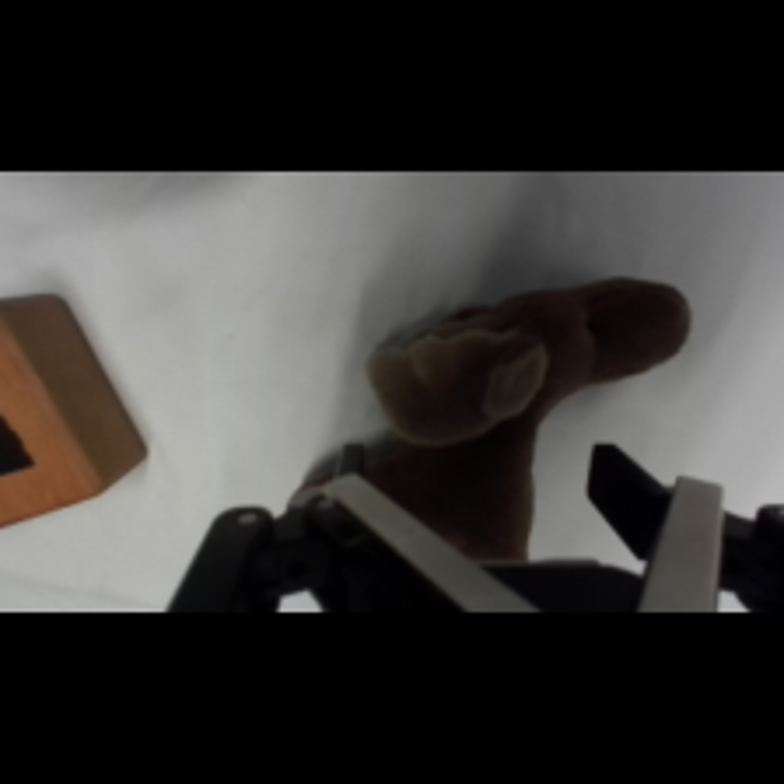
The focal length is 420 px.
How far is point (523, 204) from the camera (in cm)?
17.3
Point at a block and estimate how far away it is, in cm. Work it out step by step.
Pixel: (54, 411)
Endpoints: (73, 313), (73, 502)
Apparent span = 502 - 313 = 189 px
True span ~ 8.3 cm
Distance from the camera = focal length * true span / apparent span = 420 * 8.3 / 189 = 18.4 cm
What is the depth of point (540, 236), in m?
0.18
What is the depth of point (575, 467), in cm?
20.4
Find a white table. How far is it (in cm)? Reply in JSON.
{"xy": [229, 281], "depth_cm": 18.4}
